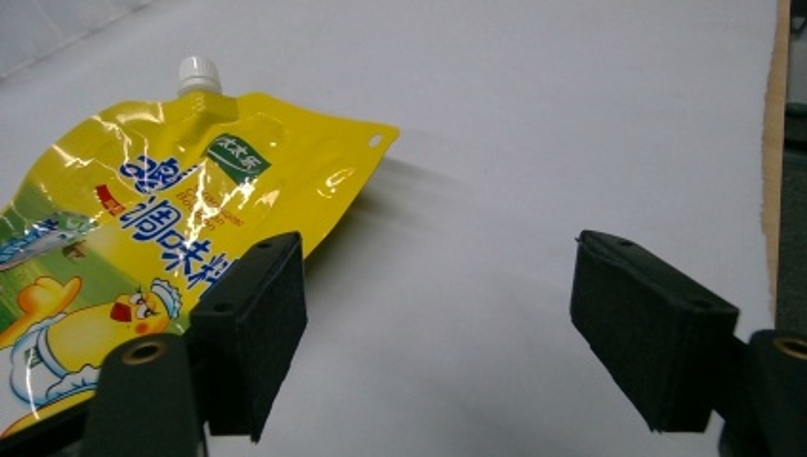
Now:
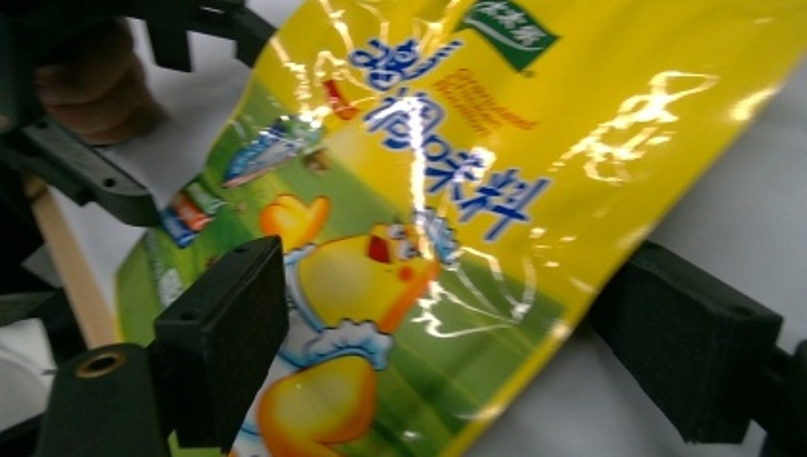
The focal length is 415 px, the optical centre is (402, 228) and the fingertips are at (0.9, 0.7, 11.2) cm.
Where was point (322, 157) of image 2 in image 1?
[80, 247]
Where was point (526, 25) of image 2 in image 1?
[249, 155]
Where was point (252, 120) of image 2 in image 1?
[22, 216]
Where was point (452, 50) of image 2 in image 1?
[192, 171]
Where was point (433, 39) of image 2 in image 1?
[186, 160]
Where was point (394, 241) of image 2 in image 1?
[135, 306]
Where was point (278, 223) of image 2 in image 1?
[34, 299]
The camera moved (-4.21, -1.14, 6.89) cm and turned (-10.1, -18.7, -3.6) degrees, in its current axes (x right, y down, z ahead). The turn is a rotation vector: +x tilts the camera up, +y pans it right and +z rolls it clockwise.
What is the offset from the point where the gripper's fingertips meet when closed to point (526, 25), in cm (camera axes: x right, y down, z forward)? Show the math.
Match in image 1: (249, 155)
Lens distortion: small
With the camera's turn undone = (249, 155) rotated by (10.1, 18.7, 3.6) degrees = (394, 78)
Disparity in x = 394 - 526 = -132 px
Pixels from centre = 394 - 402 = -8 px
Depth = (focal length × move right - pixels from centre × move ahead) / disparity = (415 × (-4.21) - (-8) × 6.89) / (-132) = (-1747.15 - (-55.12)) / (-132) = -1692.03 / (-132) = 12.8 cm
Right of the camera = (x - centre x) × depth / focal length = (526 - 402) × 12.8 / 415 = 3.8 cm
Down from the camera = (y - centre y) × depth / focal length = (25 - 228) × 12.8 / 415 = -6.3 cm
Offset = (right, down, depth) - fingertips = (3.8, -6.3, 12.8) - (0.9, 0.7, 11.2) = (2.9, -7.0, 1.6) cm
Between the fingers? no
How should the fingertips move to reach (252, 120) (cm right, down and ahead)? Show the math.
Match in image 1: (22, 216)
Lens distortion: small, but the point shifts too little to triangulate reliably
Depth ≈ 15.6 cm
Right of the camera = (x - centre x) × depth / focal length = (252 - 402) × 15.6 / 415 = -5.6 cm
Down from the camera = (y - centre y) × depth / focal length = (120 - 228) × 15.6 / 415 = -4.1 cm
Offset = (right, down, depth) - fingertips = (-5.6, -4.1, 15.6) - (0.9, 0.7, 11.2) = (-6.5, -4.8, 4.4) cm
Between the fingers? no
